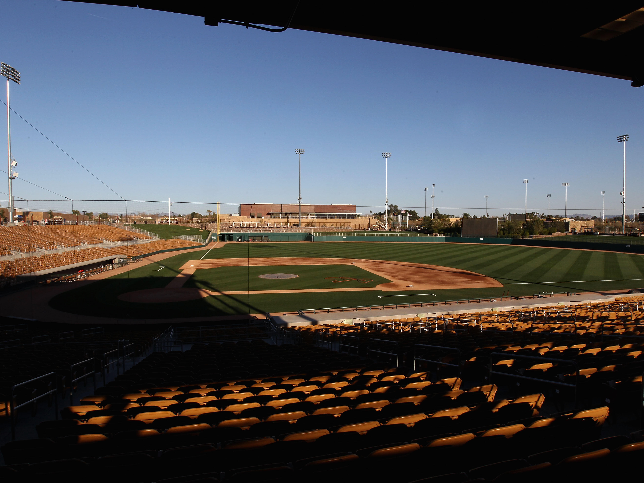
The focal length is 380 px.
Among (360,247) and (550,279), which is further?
(360,247)

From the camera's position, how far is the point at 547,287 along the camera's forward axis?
29.3 metres

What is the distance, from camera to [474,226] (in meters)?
73.0

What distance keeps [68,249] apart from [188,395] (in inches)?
1171

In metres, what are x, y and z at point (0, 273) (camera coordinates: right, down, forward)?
(-20.57, 2.03, 24.76)

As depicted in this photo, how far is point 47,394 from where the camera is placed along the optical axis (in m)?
7.28

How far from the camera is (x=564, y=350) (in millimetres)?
7728

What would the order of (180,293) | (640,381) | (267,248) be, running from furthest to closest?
1. (267,248)
2. (180,293)
3. (640,381)

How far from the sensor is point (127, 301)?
25382mm

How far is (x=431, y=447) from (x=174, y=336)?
16.7 m

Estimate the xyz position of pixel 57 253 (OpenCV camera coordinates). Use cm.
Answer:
(-1976, 92, 2872)

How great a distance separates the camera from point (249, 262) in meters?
44.6

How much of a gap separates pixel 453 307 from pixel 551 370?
52.7 feet

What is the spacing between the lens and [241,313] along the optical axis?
2234 centimetres

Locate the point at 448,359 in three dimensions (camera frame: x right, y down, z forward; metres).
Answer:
(2.76, 2.57, 8.08)

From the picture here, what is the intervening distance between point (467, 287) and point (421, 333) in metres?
18.7

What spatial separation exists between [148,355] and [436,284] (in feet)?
78.0

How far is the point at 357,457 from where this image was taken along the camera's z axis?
2669 millimetres

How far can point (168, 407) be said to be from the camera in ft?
16.7

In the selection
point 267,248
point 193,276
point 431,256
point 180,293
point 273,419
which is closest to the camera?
point 273,419

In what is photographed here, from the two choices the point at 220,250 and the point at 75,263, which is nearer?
the point at 75,263

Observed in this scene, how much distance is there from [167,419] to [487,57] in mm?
6637

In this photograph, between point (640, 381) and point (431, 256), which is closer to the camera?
point (640, 381)
